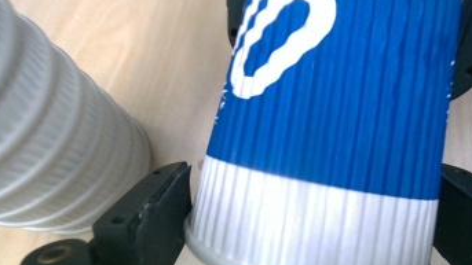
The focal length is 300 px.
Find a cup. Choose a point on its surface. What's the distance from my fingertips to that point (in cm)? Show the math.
Where the fingertips would meet: at (300, 179), depth ≈ 11.4 cm
Cup: at (328, 132), depth ≈ 5.6 cm
Ahead = object depth − fingertip depth = 5.6 − 11.4 = -5.8 cm
Right of the fingertips ≈ 0.0 cm
Down from the fingertips ≈ -1.2 cm
Total distance = √(ahead² + right² + down²) = √((-5.8)² + 0.0² + (-1.2)²) = 5.9 cm
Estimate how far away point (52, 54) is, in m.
0.109
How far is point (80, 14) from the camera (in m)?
0.223
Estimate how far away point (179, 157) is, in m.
0.175
